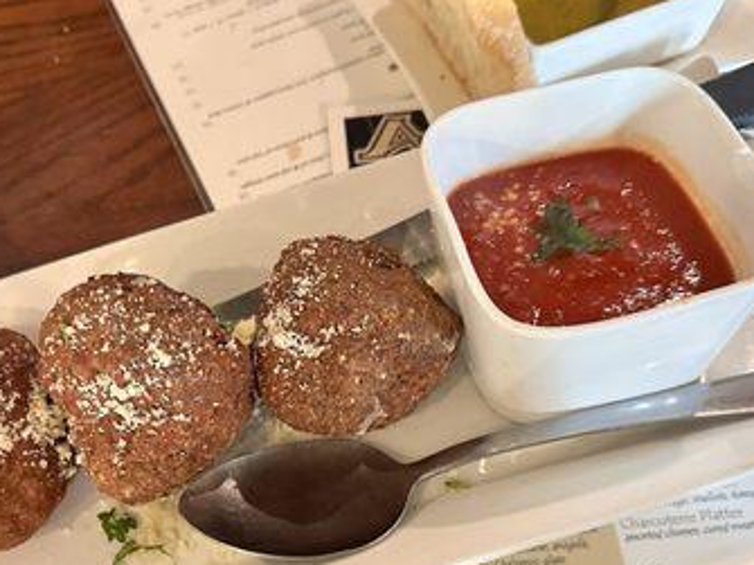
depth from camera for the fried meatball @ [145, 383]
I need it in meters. 0.407 meters
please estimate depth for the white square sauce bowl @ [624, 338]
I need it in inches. 15.3 inches
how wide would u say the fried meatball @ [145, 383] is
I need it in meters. 0.059 meters
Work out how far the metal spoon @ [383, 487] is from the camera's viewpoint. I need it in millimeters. 417 millimeters
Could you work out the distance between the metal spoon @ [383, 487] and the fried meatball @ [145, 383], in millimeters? 71 millimeters
